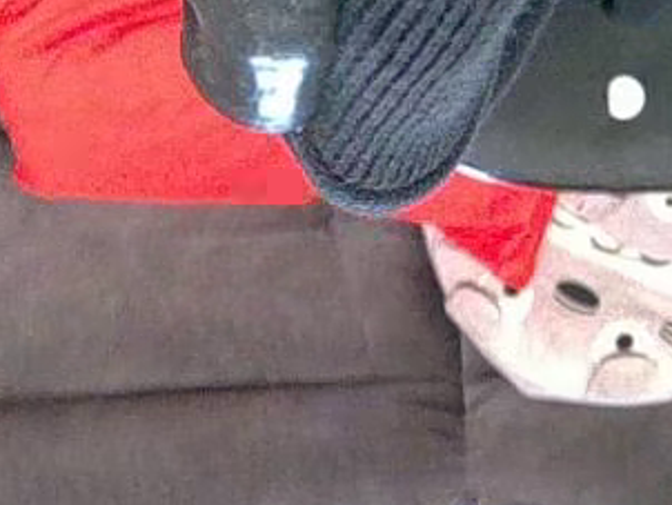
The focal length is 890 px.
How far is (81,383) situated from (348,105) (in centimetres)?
94.8

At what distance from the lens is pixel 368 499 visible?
1005mm

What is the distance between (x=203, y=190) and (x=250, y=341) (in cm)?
19.4

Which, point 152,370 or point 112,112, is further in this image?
point 152,370

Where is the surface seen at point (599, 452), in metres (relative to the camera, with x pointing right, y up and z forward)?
(0.284, -0.215, 0.978)

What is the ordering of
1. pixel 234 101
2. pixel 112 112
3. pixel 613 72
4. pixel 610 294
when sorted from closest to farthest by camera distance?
pixel 234 101
pixel 613 72
pixel 112 112
pixel 610 294

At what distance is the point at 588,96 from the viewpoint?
1.359 ft

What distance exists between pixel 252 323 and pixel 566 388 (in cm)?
33.9

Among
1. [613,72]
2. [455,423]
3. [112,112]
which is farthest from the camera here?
[455,423]

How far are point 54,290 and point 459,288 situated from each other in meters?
0.434

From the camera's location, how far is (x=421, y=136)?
0.079 m

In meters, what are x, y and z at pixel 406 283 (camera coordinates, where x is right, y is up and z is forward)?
(0.079, -0.034, 1.013)

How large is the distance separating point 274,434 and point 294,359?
86 millimetres

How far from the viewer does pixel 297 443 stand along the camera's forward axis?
992mm

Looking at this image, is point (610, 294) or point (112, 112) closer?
point (112, 112)

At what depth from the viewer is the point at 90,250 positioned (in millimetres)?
940

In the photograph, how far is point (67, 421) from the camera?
965mm

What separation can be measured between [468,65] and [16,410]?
0.980 metres

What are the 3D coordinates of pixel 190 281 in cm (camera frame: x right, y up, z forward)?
(-15.9, -3.1, 95.8)

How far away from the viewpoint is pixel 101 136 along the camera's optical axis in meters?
0.767

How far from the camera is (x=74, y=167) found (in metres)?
0.829

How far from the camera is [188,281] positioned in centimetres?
95.7

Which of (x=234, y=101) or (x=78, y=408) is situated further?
(x=78, y=408)
